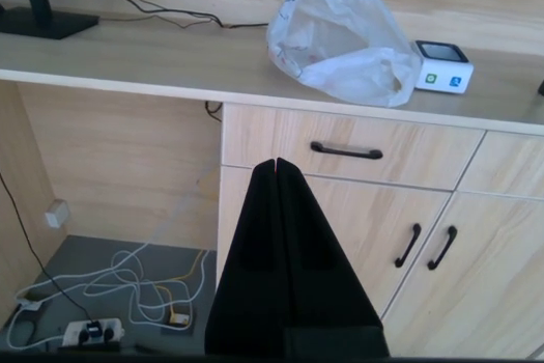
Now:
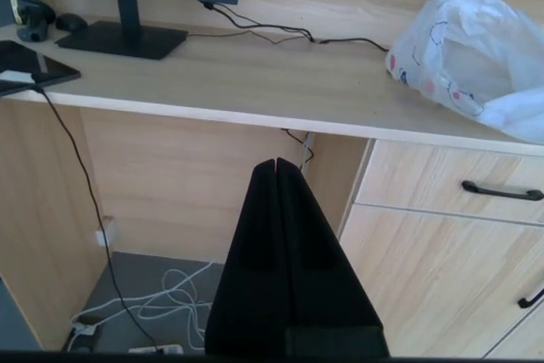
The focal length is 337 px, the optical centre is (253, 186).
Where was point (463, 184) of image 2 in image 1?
[312, 144]
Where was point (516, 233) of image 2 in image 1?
[372, 193]
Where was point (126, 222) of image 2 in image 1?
[77, 205]
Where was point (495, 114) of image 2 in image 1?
[316, 77]
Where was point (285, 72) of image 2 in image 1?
[167, 48]
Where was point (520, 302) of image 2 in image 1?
[396, 261]
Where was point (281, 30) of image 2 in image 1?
[189, 15]
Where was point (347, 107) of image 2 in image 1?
[201, 75]
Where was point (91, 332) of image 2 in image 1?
[36, 308]
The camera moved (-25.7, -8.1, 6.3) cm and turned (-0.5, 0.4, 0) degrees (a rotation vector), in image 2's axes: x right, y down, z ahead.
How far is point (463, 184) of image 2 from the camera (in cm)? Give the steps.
In image 1: (312, 144)
Lens distortion: small
Without the rotation = (312, 144) rotated by (0.5, -0.4, 0) degrees = (310, 141)
Disparity in x = 310 - 463 = -153 px
Pixels from centre = 310 - 253 = 57 px
Depth = (focal length * move right - pixels from centre * move ahead) / disparity = (337 * (-25.7) - 57 * 6.3) / (-153) = (-8660.9 - 359.1) / (-153) = -9020 / (-153) = 59.0 cm
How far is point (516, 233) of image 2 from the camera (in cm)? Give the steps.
In image 1: (372, 193)
Lens distortion: small
Without the rotation = (372, 193) rotated by (0.5, -0.4, 0) degrees = (369, 190)
Disparity in x = 369 - 516 = -147 px
Pixels from centre = 369 - 253 = 116 px
Depth = (focal length * move right - pixels from centre * move ahead) / disparity = (337 * (-25.7) - 116 * 6.3) / (-147) = (-8660.9 - 730.8) / (-147) = -9391.7 / (-147) = 63.9 cm
